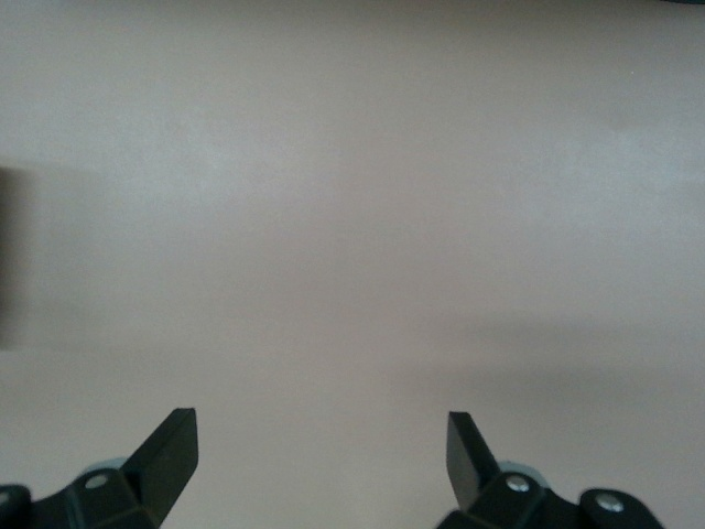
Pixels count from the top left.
In this image, is the spot at <355, 377> over 100 cm away from the camera? Yes or no?
no
If I'm looking through this camera, how far away is the spot at <592, 303>? Give it in centimetres.
56.6
I want to know how far the spot at <180, 385> is from the camera. Give it in centimetres.
59.3
